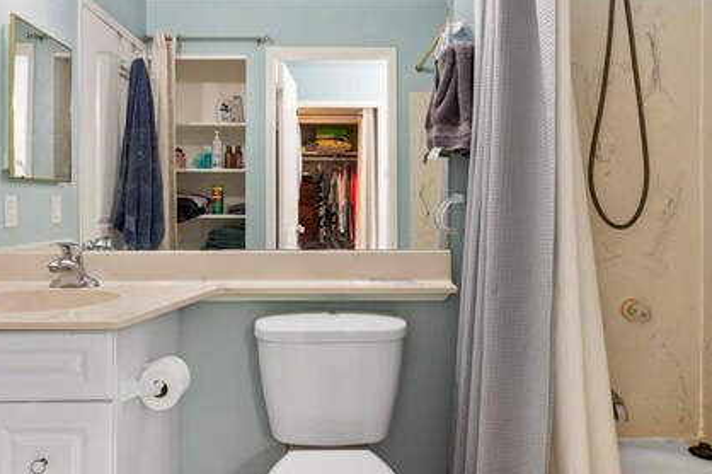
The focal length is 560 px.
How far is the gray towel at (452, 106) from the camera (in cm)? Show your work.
Edges: (453, 43), (447, 156)
Real span ≈ 33.4 cm
Apparent span = √((453 - 447)² + (156 - 43)²) = 113 px
Distance = focal length · real span / apparent span = 560 · 33.4 / 113 = 165.5 cm
